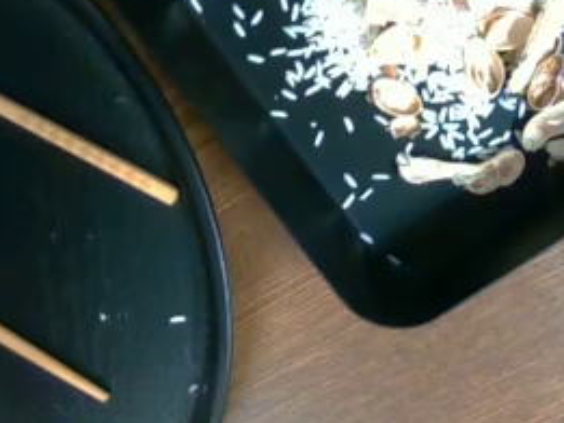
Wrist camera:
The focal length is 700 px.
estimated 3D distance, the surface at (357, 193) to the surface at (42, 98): 14 cm
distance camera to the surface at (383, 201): 28 cm
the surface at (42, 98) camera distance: 31 cm
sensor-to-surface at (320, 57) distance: 27 cm
